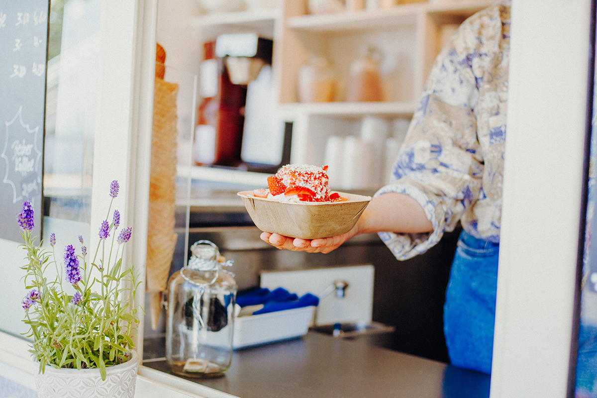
For the glass jar with metal clasp at pixel (200, 314), the width is 0.10 metres.
The estimate for the length of the glass jar with metal clasp at pixel (200, 314) is 0.20 metres.
Relative to the camera, the glass jar with metal clasp at pixel (200, 314) sits at a depth of 1.23 metres.
